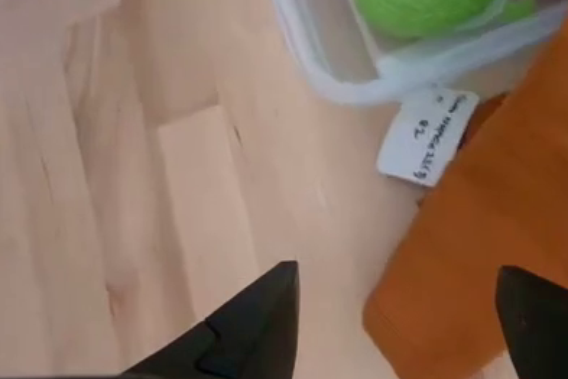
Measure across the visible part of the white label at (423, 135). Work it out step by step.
Physical span ≈ 4.9 cm
Opposite edges: (403, 180), (446, 88)
Apparent span = sqrt((446 - 403)^2 + (180 - 88)^2) = 102 px
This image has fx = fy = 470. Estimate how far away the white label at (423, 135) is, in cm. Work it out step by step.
Distance = focal length * physical span / apparent span = 470 * 4.9 / 102 = 22.6 cm
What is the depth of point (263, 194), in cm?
24.5
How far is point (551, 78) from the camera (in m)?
0.148
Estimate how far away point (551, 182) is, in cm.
16.6
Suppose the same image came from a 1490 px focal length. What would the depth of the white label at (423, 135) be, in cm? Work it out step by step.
Distance = focal length * physical span / apparent span = 1490 * 4.9 / 102 = 71.6 cm
